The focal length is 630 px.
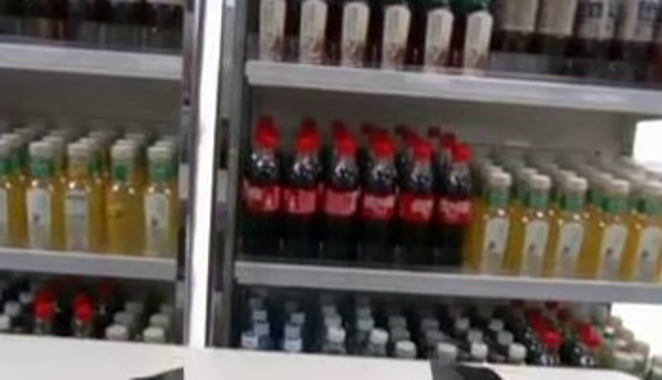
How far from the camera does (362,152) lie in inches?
47.91

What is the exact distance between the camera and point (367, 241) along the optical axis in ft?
3.83

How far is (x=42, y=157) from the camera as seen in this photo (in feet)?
3.62

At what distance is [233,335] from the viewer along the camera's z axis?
1.17 meters

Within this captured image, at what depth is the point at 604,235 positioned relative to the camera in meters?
1.18

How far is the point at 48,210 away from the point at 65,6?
0.36m

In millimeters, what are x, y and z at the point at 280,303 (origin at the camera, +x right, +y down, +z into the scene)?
(-112, 253, 1378)

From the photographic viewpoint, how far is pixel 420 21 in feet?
3.81

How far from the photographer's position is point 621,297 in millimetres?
1181

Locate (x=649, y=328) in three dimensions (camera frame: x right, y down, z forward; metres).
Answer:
(0.893, 0.389, 1.776)

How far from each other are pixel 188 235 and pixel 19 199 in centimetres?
35.5

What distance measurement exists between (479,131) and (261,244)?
0.62m

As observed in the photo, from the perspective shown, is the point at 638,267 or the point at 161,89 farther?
the point at 161,89

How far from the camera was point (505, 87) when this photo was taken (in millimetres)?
1132

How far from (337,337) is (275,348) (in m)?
0.13

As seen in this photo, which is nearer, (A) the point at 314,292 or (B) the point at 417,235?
(B) the point at 417,235

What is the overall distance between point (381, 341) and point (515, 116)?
64.1cm

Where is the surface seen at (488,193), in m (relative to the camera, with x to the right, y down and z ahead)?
(0.288, 0.009, 1.170)

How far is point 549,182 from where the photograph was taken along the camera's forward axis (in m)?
1.17

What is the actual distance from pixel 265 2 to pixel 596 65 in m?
0.61
